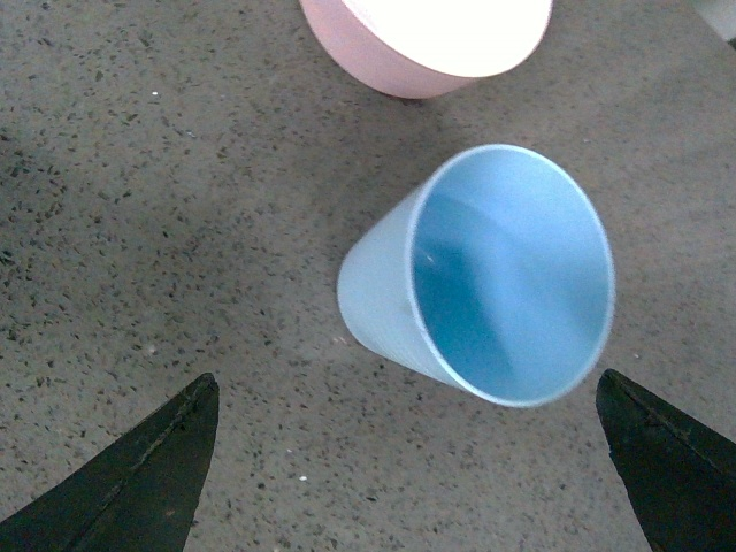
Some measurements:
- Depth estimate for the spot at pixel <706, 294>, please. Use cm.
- 30.2 cm
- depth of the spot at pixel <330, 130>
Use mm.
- 201 mm
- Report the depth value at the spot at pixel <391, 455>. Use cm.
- 19.4 cm
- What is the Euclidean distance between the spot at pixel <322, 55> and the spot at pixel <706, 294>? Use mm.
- 286 mm
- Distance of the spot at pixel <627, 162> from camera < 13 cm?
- no
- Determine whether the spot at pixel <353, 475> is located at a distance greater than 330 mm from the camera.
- no
